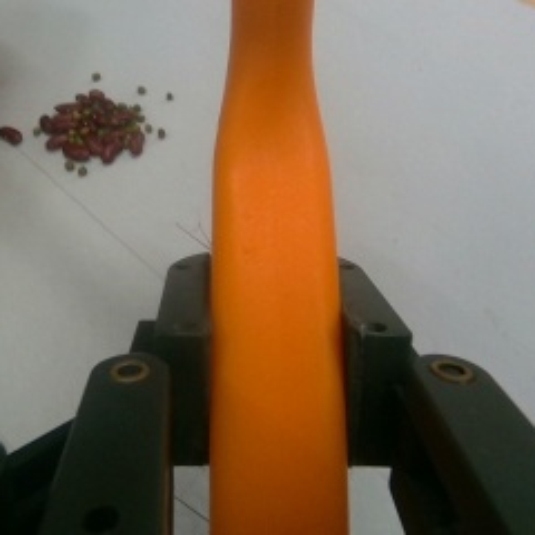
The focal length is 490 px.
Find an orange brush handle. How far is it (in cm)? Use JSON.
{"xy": [279, 417], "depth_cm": 7.7}
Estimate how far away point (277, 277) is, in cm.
8.6
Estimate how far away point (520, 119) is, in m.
0.264
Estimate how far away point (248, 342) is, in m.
0.082
